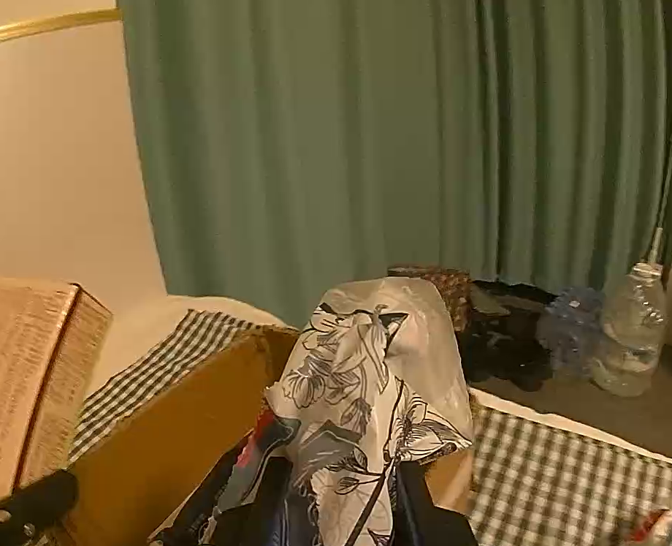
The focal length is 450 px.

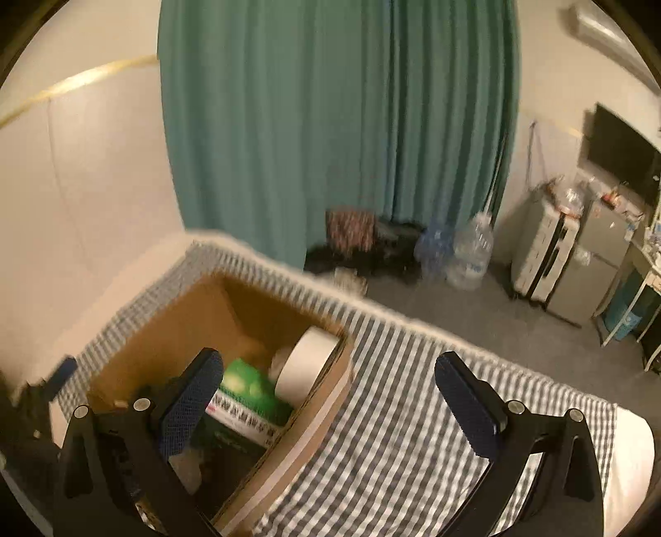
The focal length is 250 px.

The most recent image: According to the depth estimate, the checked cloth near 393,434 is 29 cm from the camera.
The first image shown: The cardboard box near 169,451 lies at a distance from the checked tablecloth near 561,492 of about 35 cm.
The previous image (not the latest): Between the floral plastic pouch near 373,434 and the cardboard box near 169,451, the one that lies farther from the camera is the cardboard box.
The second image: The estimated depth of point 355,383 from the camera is 35 cm.
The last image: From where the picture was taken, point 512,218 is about 142 cm away.
